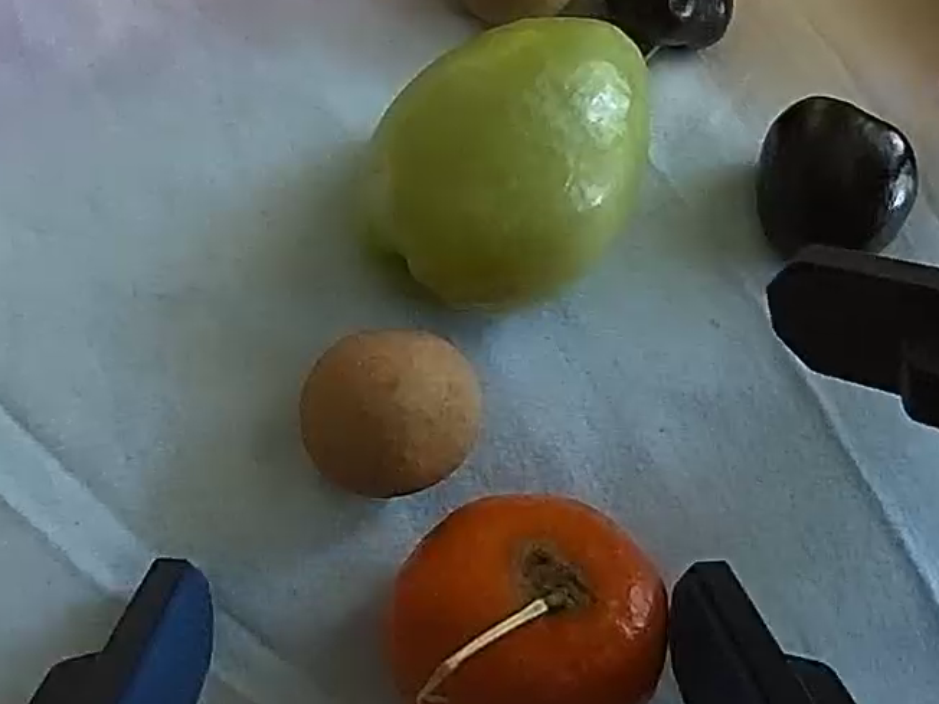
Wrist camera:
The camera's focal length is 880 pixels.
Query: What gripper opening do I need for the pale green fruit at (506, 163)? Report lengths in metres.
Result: Probably around 0.04 m.
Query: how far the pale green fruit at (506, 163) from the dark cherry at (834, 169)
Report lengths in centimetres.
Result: Straight line: 6 cm.
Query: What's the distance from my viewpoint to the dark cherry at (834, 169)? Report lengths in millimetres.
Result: 135 mm.
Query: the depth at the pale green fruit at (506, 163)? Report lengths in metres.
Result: Depth: 0.12 m.
